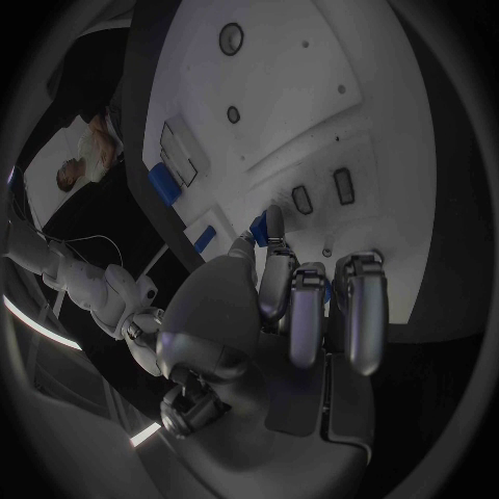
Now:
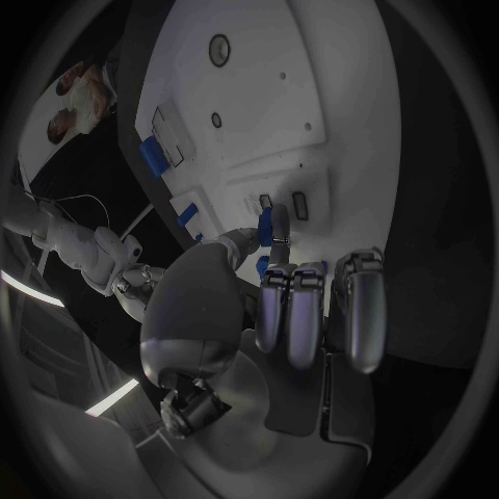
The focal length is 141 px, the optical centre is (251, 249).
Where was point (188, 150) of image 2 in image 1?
[201, 164]
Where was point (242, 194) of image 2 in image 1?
[270, 196]
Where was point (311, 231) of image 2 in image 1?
[358, 216]
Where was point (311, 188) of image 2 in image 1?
[355, 160]
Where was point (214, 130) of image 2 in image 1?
[231, 127]
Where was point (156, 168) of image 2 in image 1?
[167, 195]
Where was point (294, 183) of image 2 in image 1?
[334, 160]
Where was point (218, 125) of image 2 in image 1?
[236, 119]
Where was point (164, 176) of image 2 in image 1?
[176, 205]
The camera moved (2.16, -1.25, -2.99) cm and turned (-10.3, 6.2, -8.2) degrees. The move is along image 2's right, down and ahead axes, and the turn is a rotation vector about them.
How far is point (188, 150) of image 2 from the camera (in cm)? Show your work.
In image 1: (201, 164)
Lens distortion: too large to triangulate
Estimated depth ≈ 15.2 cm
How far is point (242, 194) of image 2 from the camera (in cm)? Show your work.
In image 1: (270, 196)
Lens distortion: too large to triangulate
Estimated depth ≈ 15.1 cm
